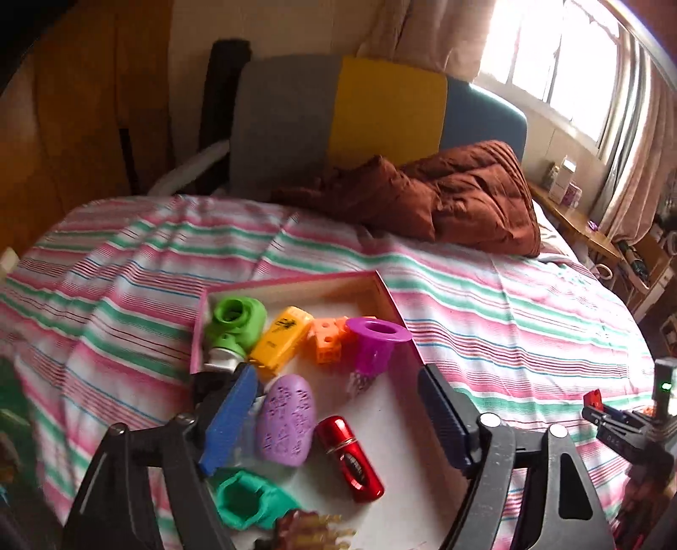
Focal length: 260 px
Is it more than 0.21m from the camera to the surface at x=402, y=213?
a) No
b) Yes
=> b
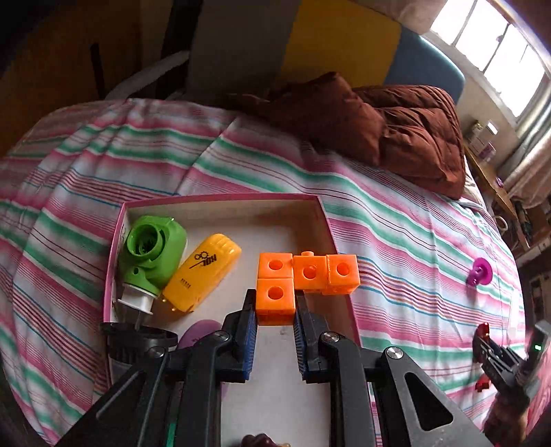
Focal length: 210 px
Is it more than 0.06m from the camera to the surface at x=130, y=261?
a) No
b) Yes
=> b
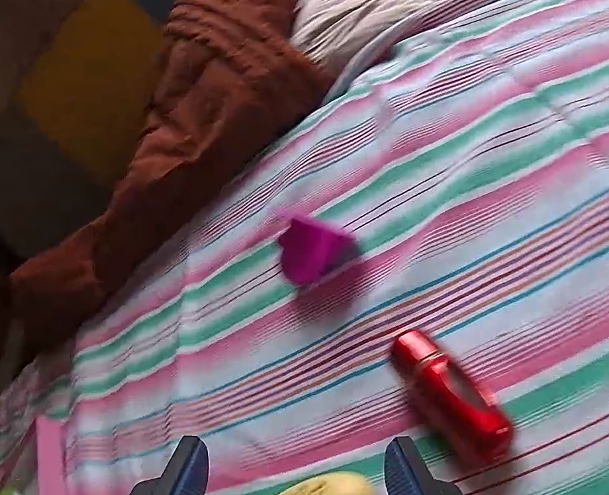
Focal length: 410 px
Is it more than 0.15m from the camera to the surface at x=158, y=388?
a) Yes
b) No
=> a
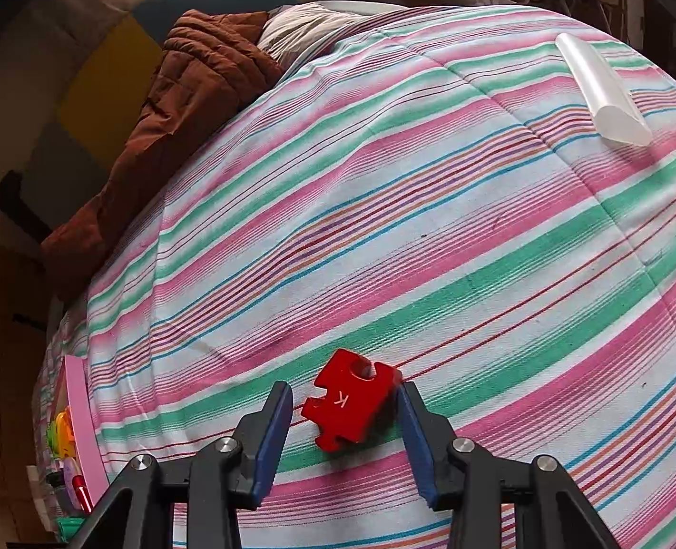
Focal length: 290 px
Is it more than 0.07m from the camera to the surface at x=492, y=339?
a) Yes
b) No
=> a
